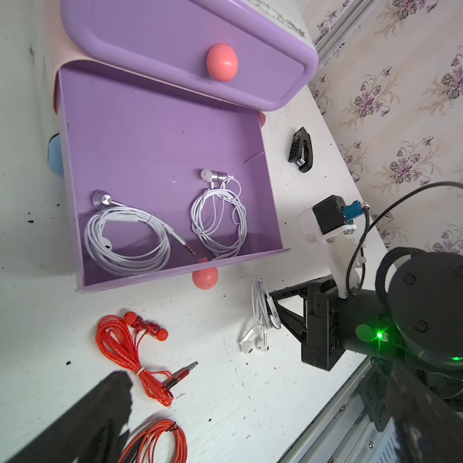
| required jaw opening for the pink knob at (220, 57) | 2.3 centimeters |
| the pink knob at (220, 57) z-depth | 19.3 centimeters |
